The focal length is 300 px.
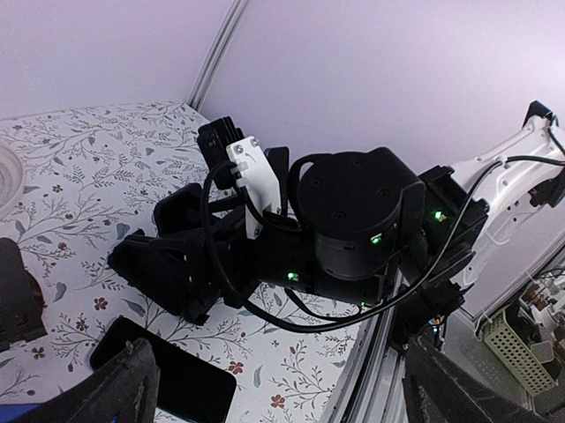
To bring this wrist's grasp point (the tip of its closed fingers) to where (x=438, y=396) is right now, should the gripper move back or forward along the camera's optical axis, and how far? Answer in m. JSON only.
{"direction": "back", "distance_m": 0.027}

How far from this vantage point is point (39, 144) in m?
0.397

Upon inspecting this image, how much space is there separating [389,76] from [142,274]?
0.623 meters

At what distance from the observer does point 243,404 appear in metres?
0.274

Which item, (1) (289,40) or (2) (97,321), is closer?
(2) (97,321)

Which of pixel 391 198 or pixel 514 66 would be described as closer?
pixel 391 198

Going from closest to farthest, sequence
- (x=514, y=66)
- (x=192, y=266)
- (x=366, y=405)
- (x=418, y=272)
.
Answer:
(x=418, y=272) < (x=192, y=266) < (x=366, y=405) < (x=514, y=66)

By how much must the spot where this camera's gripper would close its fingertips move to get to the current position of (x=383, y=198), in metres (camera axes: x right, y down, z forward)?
(0.053, -0.056, 0.056)

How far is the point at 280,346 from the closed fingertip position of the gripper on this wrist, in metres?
0.296

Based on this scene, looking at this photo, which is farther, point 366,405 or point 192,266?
point 366,405

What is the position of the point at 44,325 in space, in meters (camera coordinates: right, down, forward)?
(-0.238, 0.120, 0.224)

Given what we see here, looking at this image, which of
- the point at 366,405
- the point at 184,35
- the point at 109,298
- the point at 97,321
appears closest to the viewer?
the point at 97,321

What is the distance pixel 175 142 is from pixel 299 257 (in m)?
0.501

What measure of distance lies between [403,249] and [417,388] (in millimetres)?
121

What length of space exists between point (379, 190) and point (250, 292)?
0.150 metres

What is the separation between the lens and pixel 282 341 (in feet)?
1.210

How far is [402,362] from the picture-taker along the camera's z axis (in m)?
0.432

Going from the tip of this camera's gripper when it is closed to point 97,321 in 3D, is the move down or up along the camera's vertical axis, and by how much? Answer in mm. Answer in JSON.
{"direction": "down", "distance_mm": 70}

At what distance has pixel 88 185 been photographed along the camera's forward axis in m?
0.399

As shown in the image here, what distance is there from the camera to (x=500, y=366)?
553 millimetres

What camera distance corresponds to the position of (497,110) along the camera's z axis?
0.515m

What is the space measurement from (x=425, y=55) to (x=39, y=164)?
2.536 feet

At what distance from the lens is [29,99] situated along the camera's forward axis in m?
0.413

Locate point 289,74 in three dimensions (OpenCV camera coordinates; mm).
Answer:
(24, -336, 711)

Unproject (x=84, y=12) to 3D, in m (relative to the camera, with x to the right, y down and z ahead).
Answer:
(-0.362, -0.361, 0.396)

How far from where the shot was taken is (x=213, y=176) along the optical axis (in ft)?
0.715

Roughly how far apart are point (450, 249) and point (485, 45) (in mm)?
572
